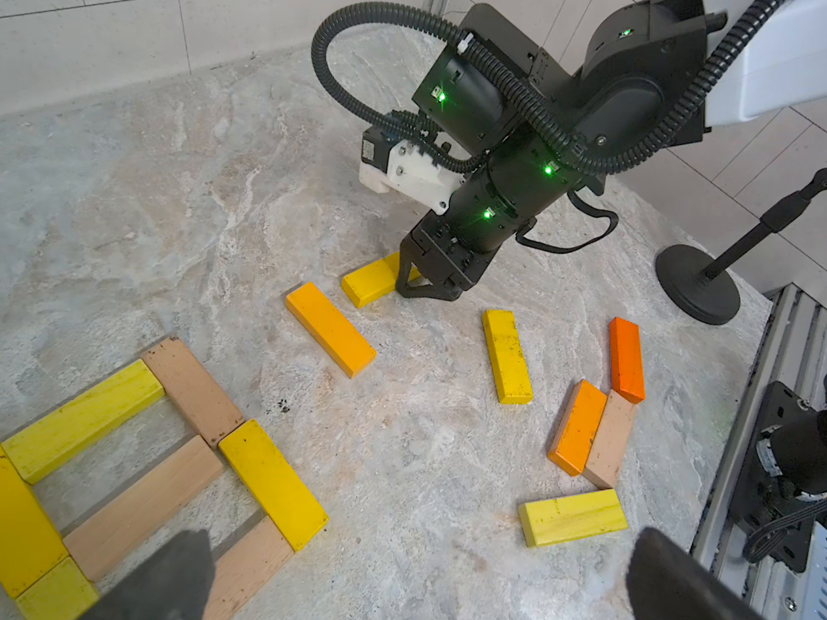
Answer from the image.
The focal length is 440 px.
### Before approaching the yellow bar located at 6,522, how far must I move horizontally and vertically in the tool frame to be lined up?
9.5 inches to the left, then 5.5 inches down

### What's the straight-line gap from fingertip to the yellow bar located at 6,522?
11.8 inches

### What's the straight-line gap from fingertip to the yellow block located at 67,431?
12.0 inches

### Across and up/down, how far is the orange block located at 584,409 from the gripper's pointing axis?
6.1 inches to the right, then 7.5 inches down

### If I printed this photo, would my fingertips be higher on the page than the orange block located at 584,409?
no

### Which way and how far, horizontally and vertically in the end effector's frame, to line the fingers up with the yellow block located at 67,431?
9.1 inches to the left, then 4.7 inches down

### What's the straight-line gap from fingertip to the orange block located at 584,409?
14.0 inches

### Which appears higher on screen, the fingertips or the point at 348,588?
the fingertips

